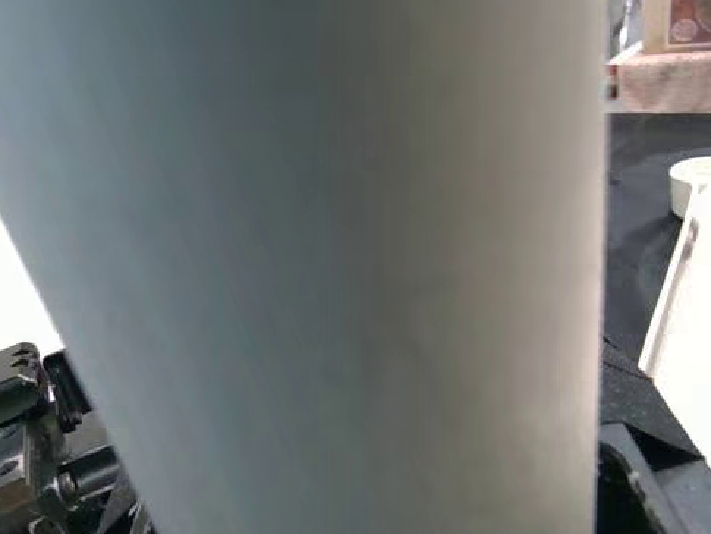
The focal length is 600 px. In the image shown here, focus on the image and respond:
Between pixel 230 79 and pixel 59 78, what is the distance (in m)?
0.01

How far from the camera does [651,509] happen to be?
6.5 centimetres

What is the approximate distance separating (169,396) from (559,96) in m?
0.04

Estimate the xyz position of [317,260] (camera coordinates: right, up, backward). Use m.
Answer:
(-0.003, 0.001, -0.046)

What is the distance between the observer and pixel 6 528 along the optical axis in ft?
0.44

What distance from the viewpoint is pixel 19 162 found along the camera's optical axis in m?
0.04

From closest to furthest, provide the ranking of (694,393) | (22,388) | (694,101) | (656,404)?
(656,404), (22,388), (694,393), (694,101)

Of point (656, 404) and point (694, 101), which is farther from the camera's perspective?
point (694, 101)

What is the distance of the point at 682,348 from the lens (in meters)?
0.27

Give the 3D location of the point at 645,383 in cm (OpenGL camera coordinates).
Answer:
(3.6, -1.4, -7.7)

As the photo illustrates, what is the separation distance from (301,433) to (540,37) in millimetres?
38

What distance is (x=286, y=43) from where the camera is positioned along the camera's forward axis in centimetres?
3.9

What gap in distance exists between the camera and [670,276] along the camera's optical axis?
0.31 meters

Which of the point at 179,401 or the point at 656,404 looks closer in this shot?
the point at 179,401

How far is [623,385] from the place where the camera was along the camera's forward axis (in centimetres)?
7.7

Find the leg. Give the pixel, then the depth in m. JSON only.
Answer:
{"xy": [286, 184], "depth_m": 0.043}

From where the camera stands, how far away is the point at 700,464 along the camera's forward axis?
68mm

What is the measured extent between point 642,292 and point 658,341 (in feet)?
0.32
